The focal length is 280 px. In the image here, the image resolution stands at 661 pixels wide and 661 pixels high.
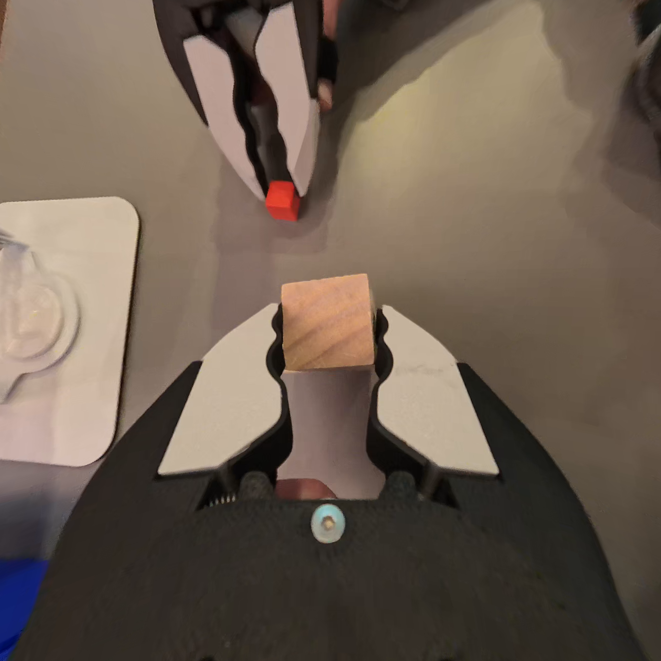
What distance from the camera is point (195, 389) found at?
81mm

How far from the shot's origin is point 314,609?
0.131 feet

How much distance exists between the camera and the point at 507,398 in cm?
18.6

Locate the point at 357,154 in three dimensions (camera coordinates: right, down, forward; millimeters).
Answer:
(22, -142, 224)

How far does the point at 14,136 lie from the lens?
0.899ft

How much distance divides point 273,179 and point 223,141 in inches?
1.98

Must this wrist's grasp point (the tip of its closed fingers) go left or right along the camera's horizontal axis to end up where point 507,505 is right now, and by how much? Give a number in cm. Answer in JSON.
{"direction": "right", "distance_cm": 3.5}

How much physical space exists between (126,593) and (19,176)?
0.398 m

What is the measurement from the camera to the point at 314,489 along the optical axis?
19.5 centimetres

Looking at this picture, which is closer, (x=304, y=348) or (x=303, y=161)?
(x=304, y=348)

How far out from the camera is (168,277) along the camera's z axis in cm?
23.3

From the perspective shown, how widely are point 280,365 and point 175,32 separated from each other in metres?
0.207

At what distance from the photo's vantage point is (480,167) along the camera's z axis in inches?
8.24

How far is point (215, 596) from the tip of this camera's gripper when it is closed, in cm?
11.4

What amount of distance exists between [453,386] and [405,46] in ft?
0.964

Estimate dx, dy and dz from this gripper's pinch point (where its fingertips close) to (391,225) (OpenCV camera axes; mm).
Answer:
(47, -70, 70)

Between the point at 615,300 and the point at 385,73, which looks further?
the point at 385,73

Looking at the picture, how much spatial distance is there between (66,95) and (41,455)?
0.335 meters

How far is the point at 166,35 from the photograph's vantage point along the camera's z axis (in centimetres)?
16.2

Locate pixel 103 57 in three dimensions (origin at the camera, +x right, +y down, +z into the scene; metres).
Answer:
(-0.223, -0.268, 0.272)

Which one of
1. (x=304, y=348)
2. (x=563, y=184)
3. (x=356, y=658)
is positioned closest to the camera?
(x=356, y=658)

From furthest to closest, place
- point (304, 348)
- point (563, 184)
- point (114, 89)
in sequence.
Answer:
point (114, 89) > point (563, 184) > point (304, 348)

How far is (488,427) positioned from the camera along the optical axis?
0.070 meters

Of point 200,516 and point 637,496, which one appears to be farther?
point 637,496

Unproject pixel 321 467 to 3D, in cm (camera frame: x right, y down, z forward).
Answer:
(-0.6, 9.7, 19.7)

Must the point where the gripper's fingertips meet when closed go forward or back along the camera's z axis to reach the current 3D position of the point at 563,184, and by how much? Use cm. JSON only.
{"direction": "forward", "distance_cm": 5.7}

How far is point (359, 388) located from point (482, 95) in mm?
246
